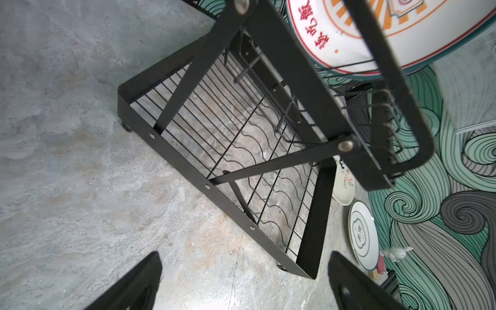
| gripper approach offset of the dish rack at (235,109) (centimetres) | 32.6 |
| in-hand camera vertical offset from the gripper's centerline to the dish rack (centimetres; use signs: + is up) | 0.8 |
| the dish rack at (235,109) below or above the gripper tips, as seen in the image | above |
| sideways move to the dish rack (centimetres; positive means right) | -1.6 |
